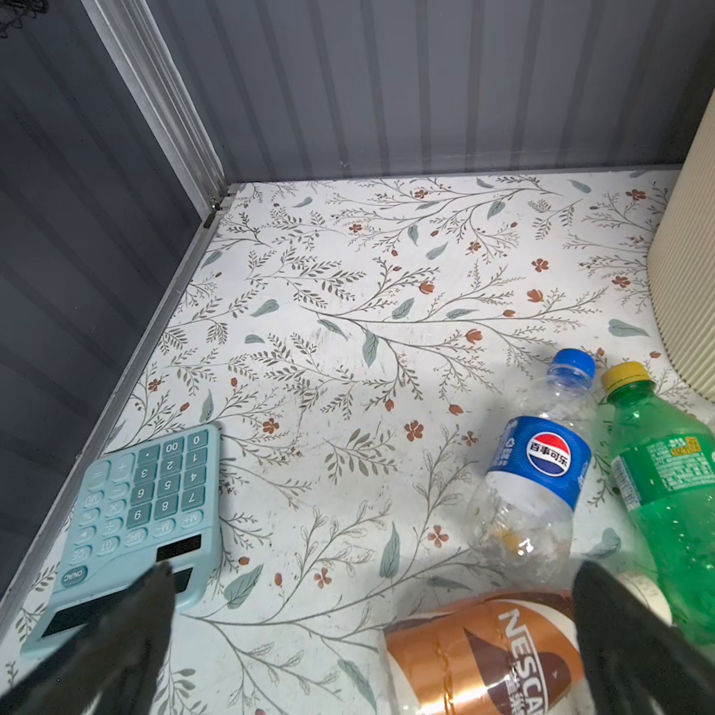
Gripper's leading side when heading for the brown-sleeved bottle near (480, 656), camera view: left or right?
Right.
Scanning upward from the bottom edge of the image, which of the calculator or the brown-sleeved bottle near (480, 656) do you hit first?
The brown-sleeved bottle.
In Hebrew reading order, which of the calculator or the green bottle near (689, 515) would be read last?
The calculator.
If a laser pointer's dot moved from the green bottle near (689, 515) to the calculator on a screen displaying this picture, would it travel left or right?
Left.
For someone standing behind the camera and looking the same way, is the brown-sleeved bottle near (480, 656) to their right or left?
Right.
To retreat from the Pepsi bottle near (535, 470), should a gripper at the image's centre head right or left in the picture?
Left.
